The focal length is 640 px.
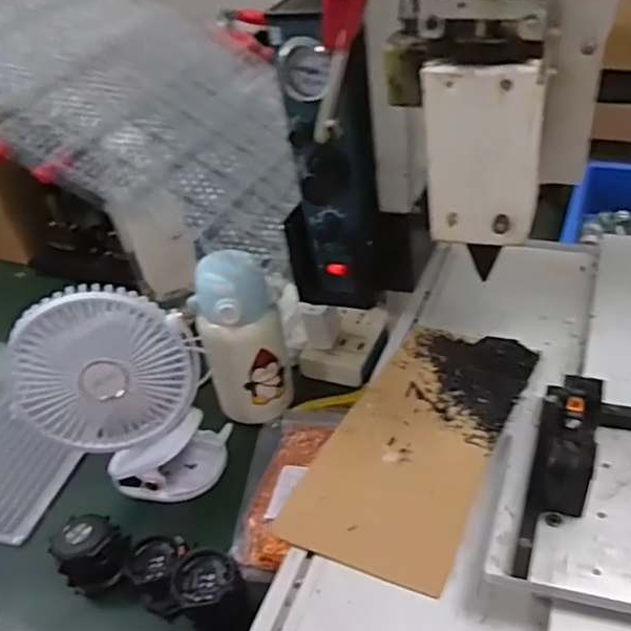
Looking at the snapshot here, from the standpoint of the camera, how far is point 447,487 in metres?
0.42

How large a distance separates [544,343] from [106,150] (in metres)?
0.46

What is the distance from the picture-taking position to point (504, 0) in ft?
1.01

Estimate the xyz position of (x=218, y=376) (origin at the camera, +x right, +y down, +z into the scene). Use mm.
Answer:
(-97, 66, 686)

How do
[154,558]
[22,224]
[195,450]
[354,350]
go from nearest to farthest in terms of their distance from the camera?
[154,558] → [195,450] → [354,350] → [22,224]

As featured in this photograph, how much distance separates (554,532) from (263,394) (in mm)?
403

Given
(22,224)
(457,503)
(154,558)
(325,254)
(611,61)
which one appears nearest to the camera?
(457,503)

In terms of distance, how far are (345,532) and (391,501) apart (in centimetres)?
3.8

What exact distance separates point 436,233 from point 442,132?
0.06 m

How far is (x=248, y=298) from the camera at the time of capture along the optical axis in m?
0.63

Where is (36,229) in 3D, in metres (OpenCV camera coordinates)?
(-0.391, -0.112, 1.024)

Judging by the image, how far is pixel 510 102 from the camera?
12.81 inches

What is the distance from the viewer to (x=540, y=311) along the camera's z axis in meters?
0.58

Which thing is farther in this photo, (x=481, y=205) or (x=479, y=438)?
(x=479, y=438)

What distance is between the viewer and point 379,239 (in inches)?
23.78

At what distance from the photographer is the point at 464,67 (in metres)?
0.33

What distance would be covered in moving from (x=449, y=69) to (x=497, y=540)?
244mm

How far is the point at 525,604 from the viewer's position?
338 mm

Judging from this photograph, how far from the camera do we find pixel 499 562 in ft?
1.07

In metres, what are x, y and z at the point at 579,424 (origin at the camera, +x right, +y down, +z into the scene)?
(0.146, 0.059, 0.334)

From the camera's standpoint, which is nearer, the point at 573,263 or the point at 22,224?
the point at 573,263

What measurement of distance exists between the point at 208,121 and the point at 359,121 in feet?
0.93
